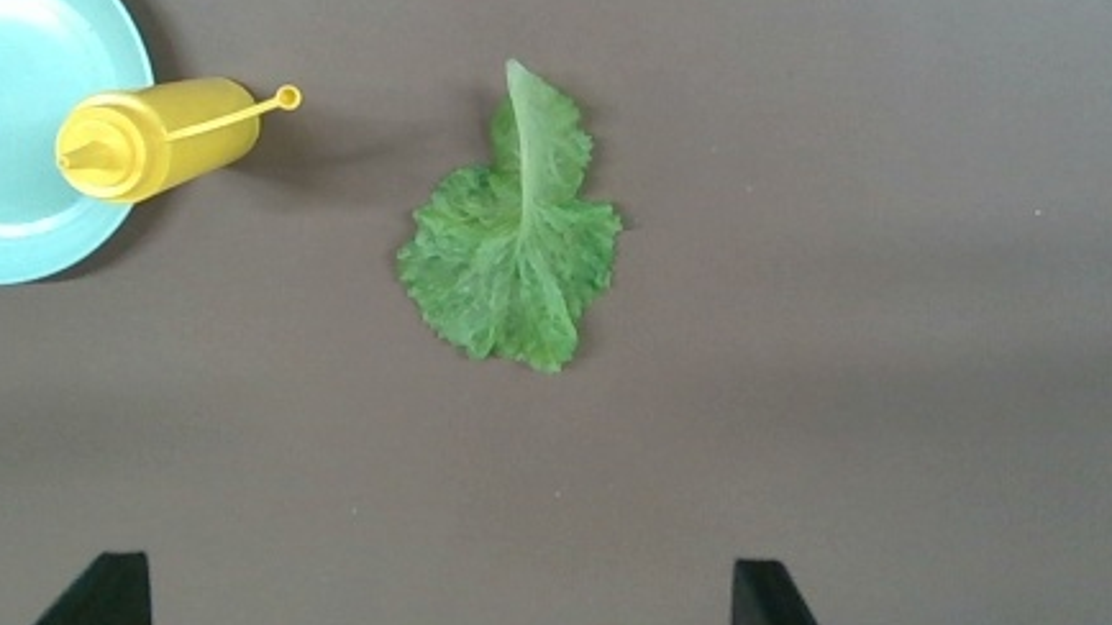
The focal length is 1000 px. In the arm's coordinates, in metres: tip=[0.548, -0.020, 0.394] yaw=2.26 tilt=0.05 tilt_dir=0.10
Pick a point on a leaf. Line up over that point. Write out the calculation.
Leaf: pixel (506, 262)
Going straight down, the gripper lands at: (511, 218)
Offset right in the image ≈ -0.003 m
Offset up in the image ≈ -0.025 m
Image right, in the arm's axes = (cos(yaw), sin(yaw)) = (cos(2.26), sin(2.26)) = (-0.636, 0.772)
Image up, in the arm's axes = (-sin(yaw), cos(yaw)) = (-0.772, -0.636)
Move = offset right × image right + offset up × image up = -0.003 × (-0.636, 0.772) + (-0.025) × (-0.772, -0.636) = (0.021, 0.014) m
Goal = tip + move = (0.548, -0.020) + (0.021, 0.014) = (0.569, -0.006) m
Length of the move = √(0.021² + 0.014²) = 0.025 m
Lined up before moving (within 0.02 m)? 0.025 ≥ 0.02, so no
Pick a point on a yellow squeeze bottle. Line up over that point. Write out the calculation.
Yellow squeeze bottle: pixel (131, 142)
Going straight down, the gripper lands at: (511, 218)
Offset right in the image ≈ -0.149 m
Offset up in the image ≈ 0.054 m
Image right, in the arm's axes = (cos(yaw), sin(yaw)) = (cos(2.26), sin(2.26)) = (-0.636, 0.772)
Image up, in the arm's axes = (-sin(yaw), cos(yaw)) = (-0.772, -0.636)
Move = offset right × image right + offset up × image up = -0.149 × (-0.636, 0.772) + 0.054 × (-0.772, -0.636) = (0.053, -0.149) m
Goal = tip + move = (0.548, -0.020) + (0.053, -0.149) = (0.601, -0.169) m
Length of the move = √(0.053² + (-0.149)²) = 0.158 m
Lined up before moving (within 0.02 m)? 0.158 ≥ 0.02, so no
